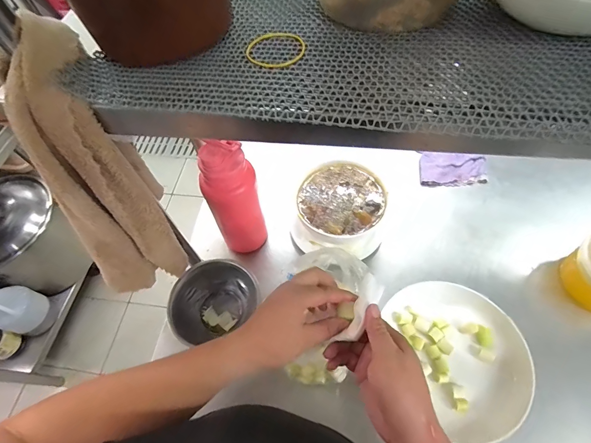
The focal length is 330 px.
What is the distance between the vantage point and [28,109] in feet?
0.847

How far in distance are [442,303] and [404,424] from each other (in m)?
0.325

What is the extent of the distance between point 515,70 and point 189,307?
56.7cm

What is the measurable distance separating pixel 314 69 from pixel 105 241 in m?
0.286

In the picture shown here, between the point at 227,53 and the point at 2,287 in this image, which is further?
the point at 2,287

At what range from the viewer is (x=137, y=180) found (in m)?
0.350

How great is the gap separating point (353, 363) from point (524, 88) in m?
0.325

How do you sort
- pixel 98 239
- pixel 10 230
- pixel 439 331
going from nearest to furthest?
1. pixel 98 239
2. pixel 439 331
3. pixel 10 230

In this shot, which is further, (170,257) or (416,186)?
(416,186)

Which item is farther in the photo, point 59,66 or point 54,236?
point 54,236

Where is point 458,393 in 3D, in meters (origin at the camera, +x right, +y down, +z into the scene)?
(0.250, 0.265, 0.505)

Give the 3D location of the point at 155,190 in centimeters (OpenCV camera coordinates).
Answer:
(-22.5, -5.0, 52.7)

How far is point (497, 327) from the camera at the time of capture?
1.737ft

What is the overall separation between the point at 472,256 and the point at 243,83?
570 millimetres

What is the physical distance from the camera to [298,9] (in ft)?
1.024

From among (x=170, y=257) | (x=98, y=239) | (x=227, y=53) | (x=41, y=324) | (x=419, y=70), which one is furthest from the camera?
(x=41, y=324)

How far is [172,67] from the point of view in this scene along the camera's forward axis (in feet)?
0.909

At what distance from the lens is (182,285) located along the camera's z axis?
22.94 inches

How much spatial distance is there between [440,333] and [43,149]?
577 millimetres

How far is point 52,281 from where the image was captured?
1406 millimetres

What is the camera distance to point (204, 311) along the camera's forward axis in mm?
590

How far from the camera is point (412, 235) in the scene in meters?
0.669

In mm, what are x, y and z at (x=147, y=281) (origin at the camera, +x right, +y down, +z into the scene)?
(-204, 83, 454)
